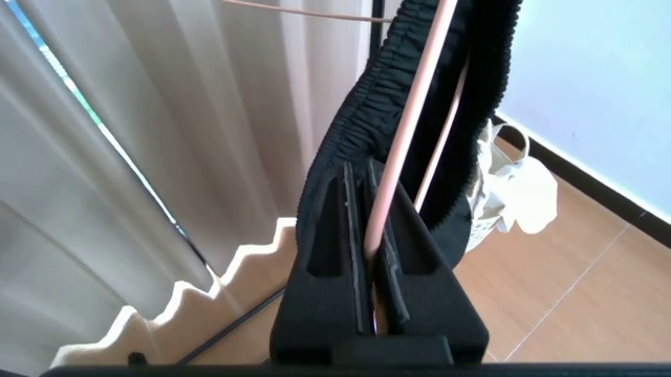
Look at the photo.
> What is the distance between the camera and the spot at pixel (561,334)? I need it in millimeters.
roughly 1065 millimetres
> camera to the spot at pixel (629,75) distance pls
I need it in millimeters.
roughly 1123 millimetres
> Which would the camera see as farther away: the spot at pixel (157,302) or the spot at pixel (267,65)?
the spot at pixel (157,302)
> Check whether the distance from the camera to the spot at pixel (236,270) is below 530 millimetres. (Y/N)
N
